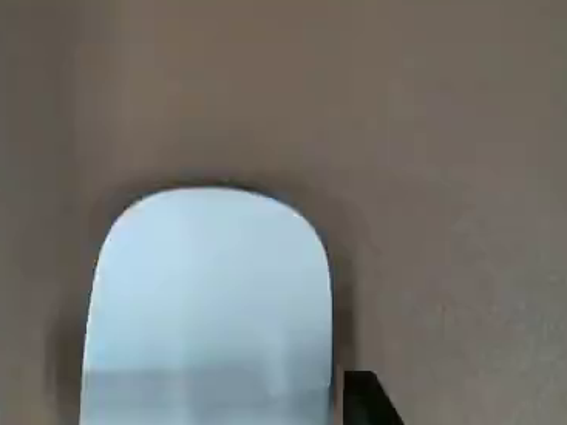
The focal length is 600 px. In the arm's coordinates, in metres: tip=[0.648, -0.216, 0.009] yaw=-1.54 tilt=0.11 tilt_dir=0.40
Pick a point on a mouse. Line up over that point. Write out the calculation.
Mouse: pixel (206, 379)
Spot straight below the gripper: (173, 379)
Gap right in the picture ≈ 0.009 m
Gap up in the picture ≈ 0.008 m
Picture right, in the arm's axes = (cos(yaw), sin(yaw)) = (cos(-1.54), sin(-1.54)) = (0.031, -1.000)
Picture up, in the arm's axes = (-sin(yaw), cos(yaw)) = (1.000, 0.031)
Move = gap right × picture right + gap up × picture up = 0.009 × (0.031, -1.000) + 0.008 × (1.000, 0.031) = (0.008, -0.009) m
Target = tip + move = (0.648, -0.216) + (0.008, -0.009) = (0.656, -0.225) m
Length of the move = √(0.008² + (-0.009)²) = 0.012 m
Lined up to begin with (within 0.02 m)? 0.012 < 0.02, so yes
